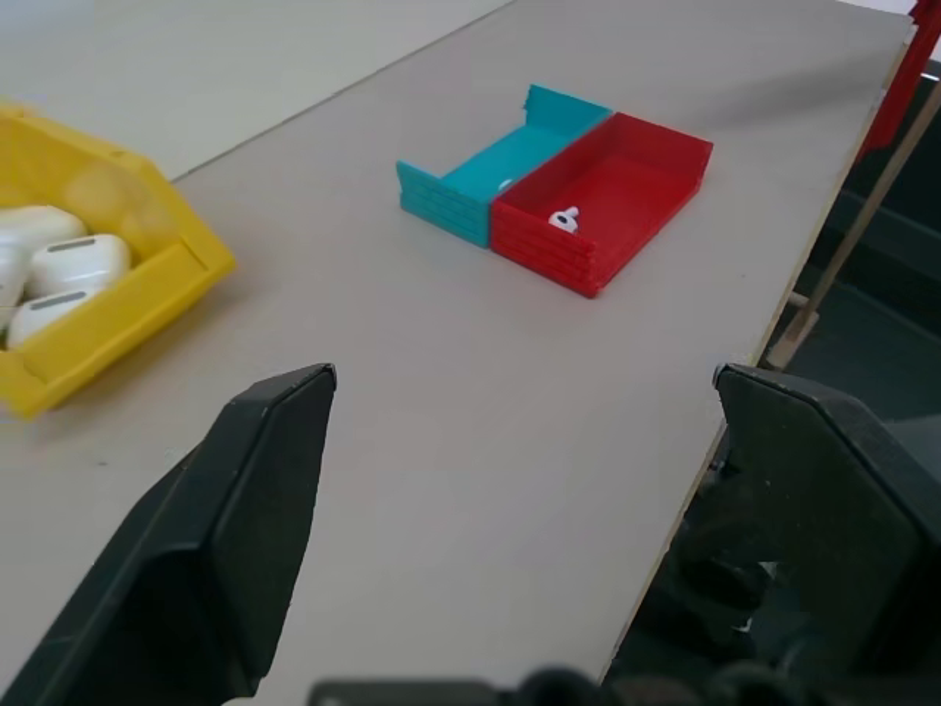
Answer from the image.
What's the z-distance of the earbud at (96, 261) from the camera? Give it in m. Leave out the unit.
0.297
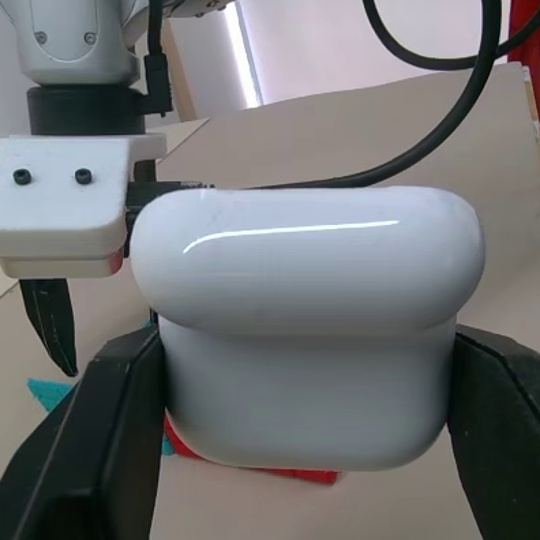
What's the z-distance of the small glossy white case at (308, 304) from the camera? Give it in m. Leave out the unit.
0.074
